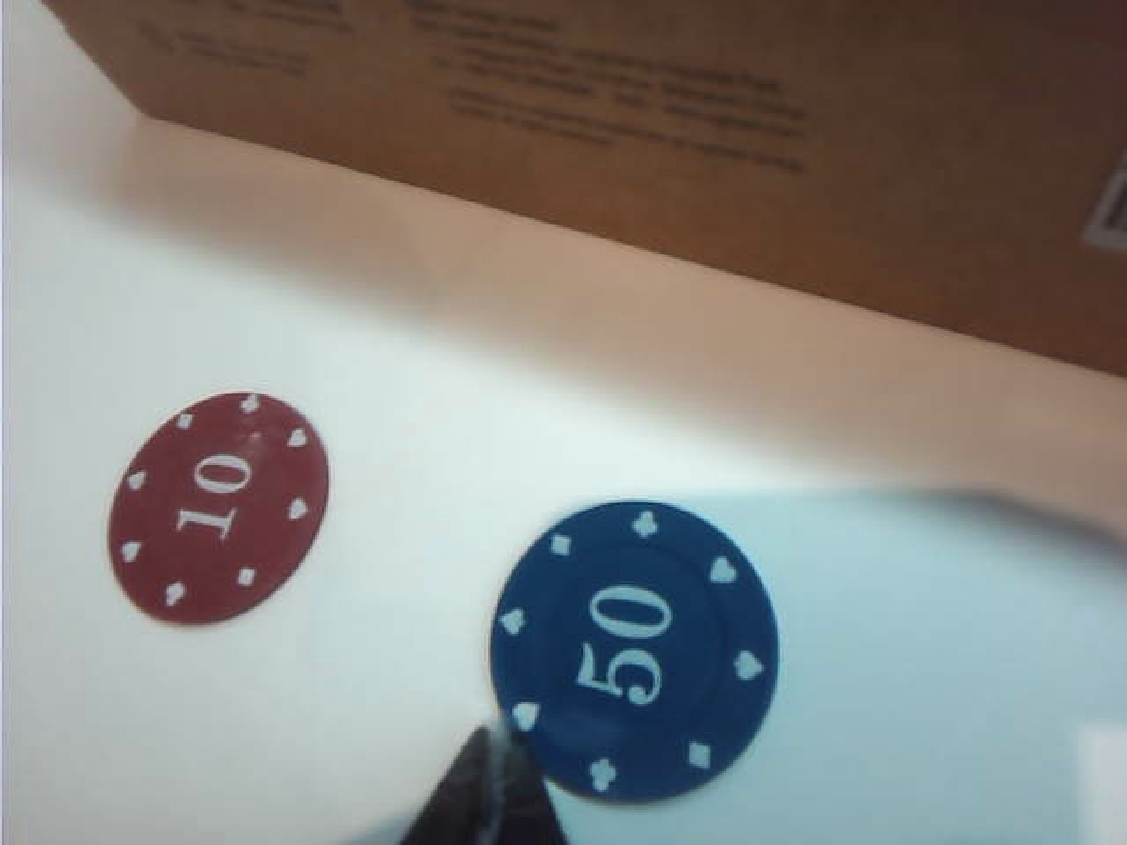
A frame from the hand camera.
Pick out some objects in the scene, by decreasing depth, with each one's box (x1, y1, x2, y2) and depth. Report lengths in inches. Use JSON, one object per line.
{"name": "red poker chip", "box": [109, 393, 328, 623], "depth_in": 5.2}
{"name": "blue poker chip", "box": [490, 502, 778, 801], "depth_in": 4.2}
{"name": "brown cardboard box", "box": [49, 0, 1127, 375], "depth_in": 3.4}

